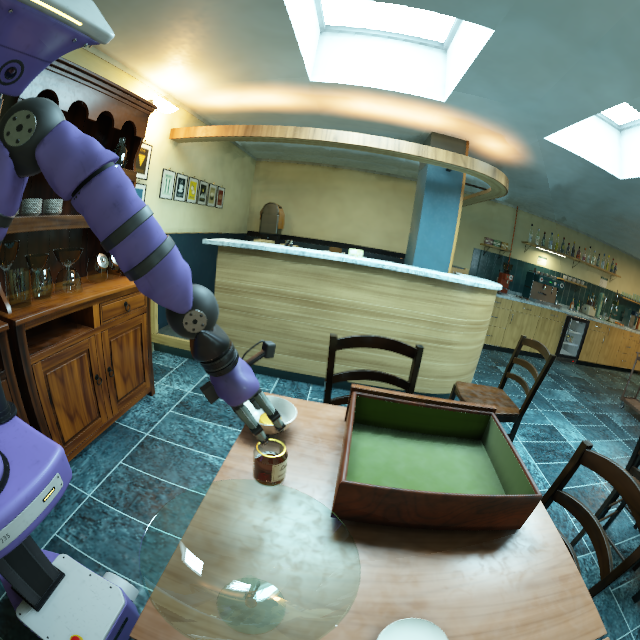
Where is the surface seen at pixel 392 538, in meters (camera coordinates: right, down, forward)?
(0.139, 0.419, 0.479)

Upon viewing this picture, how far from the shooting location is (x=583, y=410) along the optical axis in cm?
257.6

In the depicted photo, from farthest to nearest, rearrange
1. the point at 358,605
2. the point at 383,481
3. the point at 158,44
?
the point at 158,44, the point at 383,481, the point at 358,605

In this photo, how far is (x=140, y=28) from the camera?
95.8cm

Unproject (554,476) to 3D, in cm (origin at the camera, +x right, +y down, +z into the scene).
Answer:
(170.1, 113.5, 158.3)

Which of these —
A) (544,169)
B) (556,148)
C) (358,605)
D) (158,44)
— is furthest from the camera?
(544,169)

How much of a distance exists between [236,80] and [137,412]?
2.525 meters

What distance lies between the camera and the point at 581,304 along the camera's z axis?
450.7cm

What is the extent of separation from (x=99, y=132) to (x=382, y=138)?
2.053m

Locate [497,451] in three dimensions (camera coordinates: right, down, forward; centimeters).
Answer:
(47.8, 35.4, 68.6)

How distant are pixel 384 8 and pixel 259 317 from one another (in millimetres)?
2578

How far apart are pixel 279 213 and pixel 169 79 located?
2.678 metres

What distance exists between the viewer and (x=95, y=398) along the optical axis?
1.398 m

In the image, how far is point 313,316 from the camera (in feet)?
8.028

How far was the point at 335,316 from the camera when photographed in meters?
2.428

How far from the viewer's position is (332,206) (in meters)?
4.639

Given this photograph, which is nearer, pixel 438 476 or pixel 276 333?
pixel 438 476

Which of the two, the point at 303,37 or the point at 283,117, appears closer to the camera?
the point at 303,37

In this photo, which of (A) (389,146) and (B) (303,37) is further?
(A) (389,146)

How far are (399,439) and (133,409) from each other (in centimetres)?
185.3

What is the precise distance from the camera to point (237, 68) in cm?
159.8

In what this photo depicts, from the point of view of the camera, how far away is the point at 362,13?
139.1cm

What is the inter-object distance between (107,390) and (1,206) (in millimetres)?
1679
